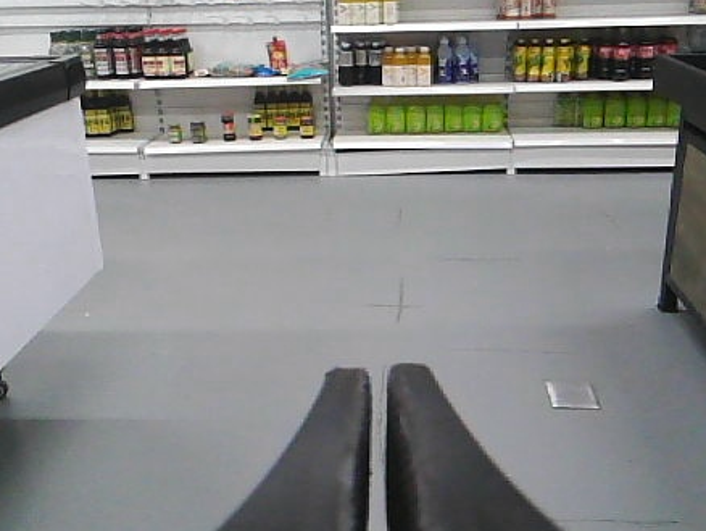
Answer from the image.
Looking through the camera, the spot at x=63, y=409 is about 2.00 metres away.
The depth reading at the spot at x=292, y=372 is 2.13 metres.
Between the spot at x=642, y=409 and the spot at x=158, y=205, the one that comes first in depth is the spot at x=642, y=409.
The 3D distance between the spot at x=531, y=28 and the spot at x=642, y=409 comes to 2.35 metres.
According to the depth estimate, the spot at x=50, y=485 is 1.72 metres from the camera.
